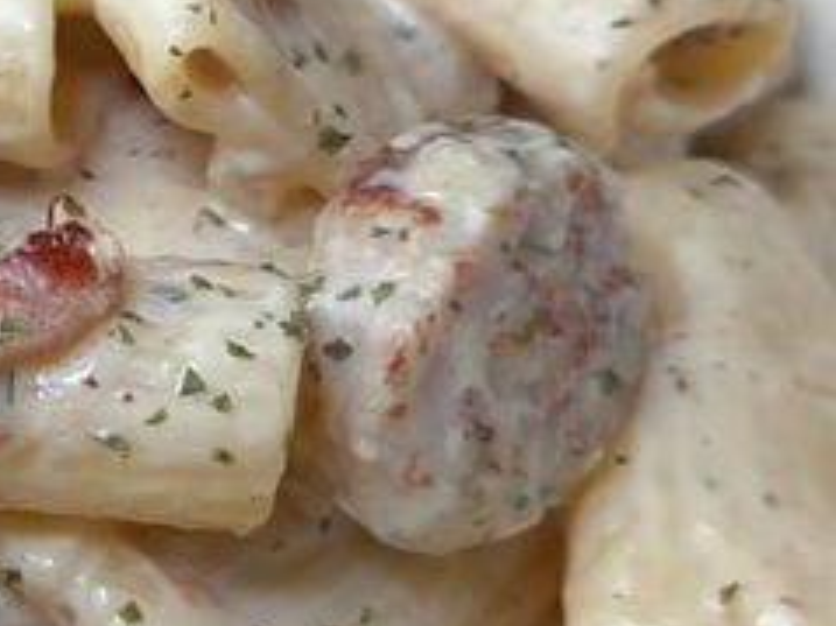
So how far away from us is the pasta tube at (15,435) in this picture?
15.3 in
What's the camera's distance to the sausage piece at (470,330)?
15.5 in
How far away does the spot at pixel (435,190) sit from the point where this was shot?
15.8 in
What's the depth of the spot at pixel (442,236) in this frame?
15.6 in
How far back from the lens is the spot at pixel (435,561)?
16.1 in
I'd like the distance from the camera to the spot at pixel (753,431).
16.1 in
